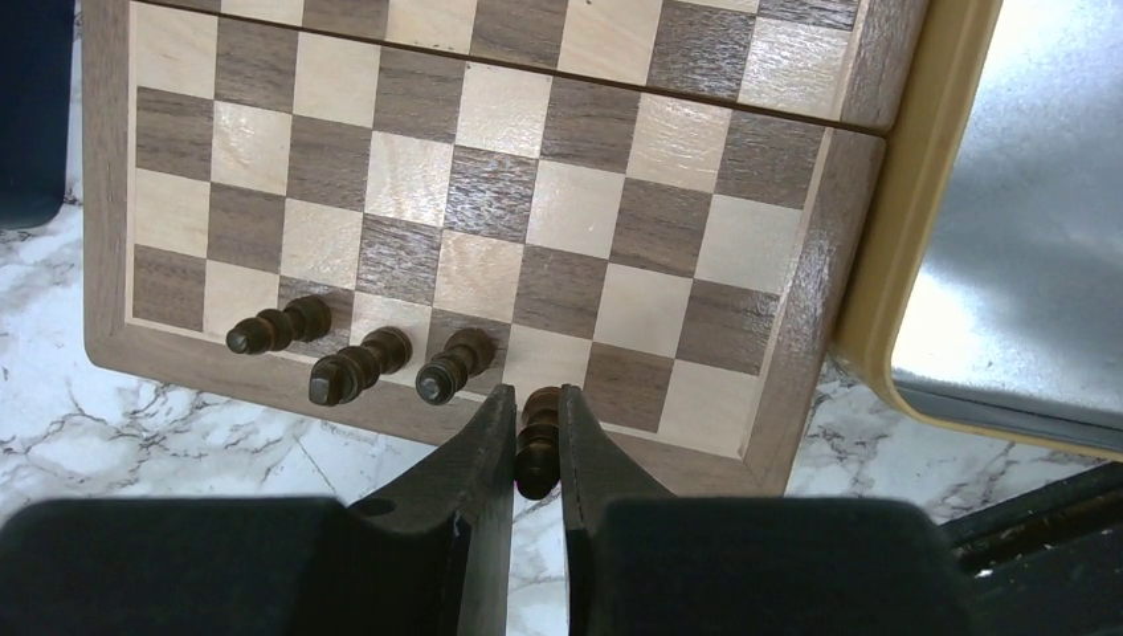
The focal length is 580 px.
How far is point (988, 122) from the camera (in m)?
0.203
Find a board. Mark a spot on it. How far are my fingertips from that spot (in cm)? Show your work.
Where the fingertips would meet: pixel (539, 397), depth ≈ 14.9 cm
Board: pixel (617, 224), depth ≈ 20.2 cm
Ahead = object depth − fingertip depth = 20.2 − 14.9 = 5.3 cm
Right of the fingertips ≈ 2.5 cm
Down from the fingertips ≈ -5.4 cm
Straight-line distance = √(ahead² + right² + down²) = √(5.3² + 2.5² + (-5.4)²) = 8.0 cm
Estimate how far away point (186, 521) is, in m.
0.033
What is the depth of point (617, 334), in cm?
21.0
